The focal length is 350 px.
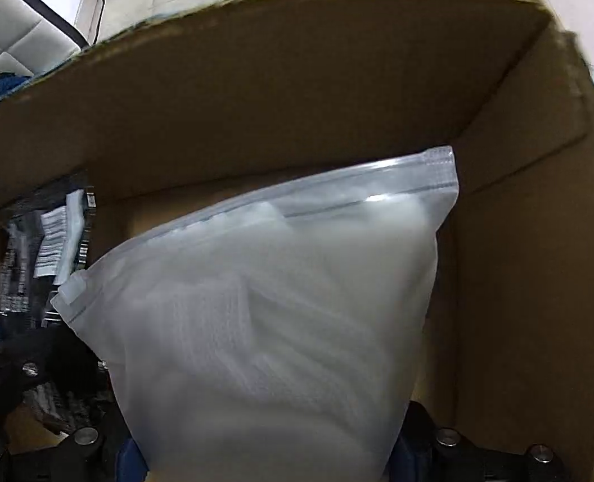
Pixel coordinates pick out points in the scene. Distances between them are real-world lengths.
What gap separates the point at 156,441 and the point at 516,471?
0.102 meters

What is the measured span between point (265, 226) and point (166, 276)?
0.026 metres

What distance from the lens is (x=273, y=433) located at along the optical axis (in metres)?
0.078

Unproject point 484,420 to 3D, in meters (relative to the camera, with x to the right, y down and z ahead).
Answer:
(0.098, 0.087, 0.140)

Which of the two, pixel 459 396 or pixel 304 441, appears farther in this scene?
pixel 459 396

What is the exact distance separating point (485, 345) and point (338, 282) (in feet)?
0.381

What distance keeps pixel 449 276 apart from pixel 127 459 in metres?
0.179

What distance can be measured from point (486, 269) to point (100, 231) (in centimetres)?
20.2

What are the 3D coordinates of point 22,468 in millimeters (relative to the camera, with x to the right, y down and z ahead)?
(-74, 61, 56)

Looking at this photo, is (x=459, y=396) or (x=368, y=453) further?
(x=459, y=396)

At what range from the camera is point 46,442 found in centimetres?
18.3

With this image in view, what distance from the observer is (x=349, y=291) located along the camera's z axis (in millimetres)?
76

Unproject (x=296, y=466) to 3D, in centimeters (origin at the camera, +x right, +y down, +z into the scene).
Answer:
(0.1, 6.1, 8.0)

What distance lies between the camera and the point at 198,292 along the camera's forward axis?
77 mm

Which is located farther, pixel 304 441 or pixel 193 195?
pixel 193 195

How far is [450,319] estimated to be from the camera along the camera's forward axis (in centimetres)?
18.5

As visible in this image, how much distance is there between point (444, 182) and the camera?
75 millimetres

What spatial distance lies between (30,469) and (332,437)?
0.085 m

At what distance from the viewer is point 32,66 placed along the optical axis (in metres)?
0.478

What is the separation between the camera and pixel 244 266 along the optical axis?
77mm

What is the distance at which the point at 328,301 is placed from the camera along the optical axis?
0.250 ft
